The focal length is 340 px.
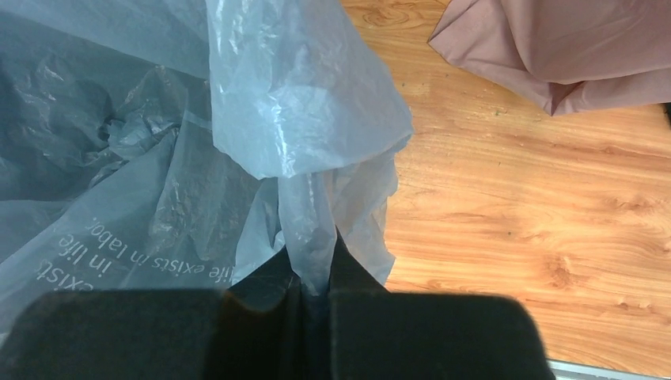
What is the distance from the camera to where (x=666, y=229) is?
36.9 centimetres

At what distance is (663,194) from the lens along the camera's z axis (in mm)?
361

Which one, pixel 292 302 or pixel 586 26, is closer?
pixel 292 302

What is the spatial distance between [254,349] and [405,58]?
35.8 centimetres

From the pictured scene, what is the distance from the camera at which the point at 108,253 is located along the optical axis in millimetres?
241

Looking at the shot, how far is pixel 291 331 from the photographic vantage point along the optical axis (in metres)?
0.062

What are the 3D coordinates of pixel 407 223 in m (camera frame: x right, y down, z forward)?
(0.087, 0.041, 0.395)

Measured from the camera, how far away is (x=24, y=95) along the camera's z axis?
240mm

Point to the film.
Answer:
[305, 134]

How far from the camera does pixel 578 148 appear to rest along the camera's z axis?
359 millimetres

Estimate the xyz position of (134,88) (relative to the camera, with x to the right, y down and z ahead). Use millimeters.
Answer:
(-174, -88, 298)

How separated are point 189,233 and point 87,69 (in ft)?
0.510

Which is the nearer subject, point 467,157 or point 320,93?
point 320,93

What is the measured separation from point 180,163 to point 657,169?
481 millimetres

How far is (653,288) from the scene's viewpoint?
0.385 meters

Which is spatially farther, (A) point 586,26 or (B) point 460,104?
(B) point 460,104

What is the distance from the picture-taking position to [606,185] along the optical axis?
0.365 m

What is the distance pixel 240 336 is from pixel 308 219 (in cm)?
5.1
